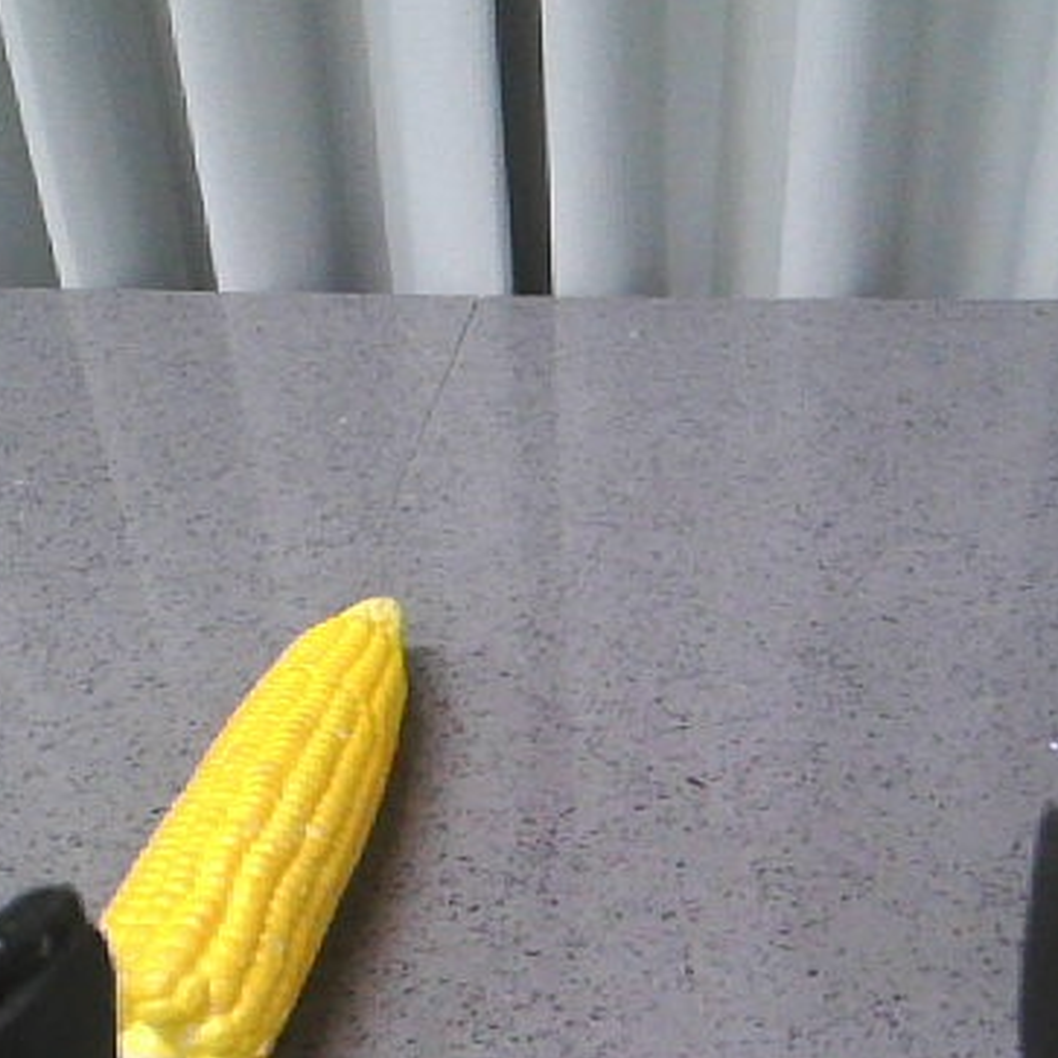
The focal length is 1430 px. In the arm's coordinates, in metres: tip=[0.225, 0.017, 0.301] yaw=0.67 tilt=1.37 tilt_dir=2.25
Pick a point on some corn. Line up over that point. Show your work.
Corn: pixel (272, 840)
Where the gripper would land: below the picture
Error right in the picture: about -0.079 m
Error up in the picture: about 0.172 m
Picture right, in the arm's axes = (cos(yaw), sin(yaw)) = (cos(0.67), sin(0.67)) = (0.784, 0.621)
Picture up, in the arm's axes = (-sin(yaw), cos(yaw)) = (-0.621, 0.784)
Move = error right * picture right + error up * picture up = -0.079 * (0.784, 0.621) + 0.172 * (-0.621, 0.784) = (-0.169, 0.086) m
Target = tip + move = (0.225, 0.017) + (-0.169, 0.086) = (0.056, 0.103) m
Distance to move = sqrt((-0.169)^2 + 0.086^2) = 0.190 m
Lined up before the move (within 0.02 m)? 0.190 >= 0.02, so no
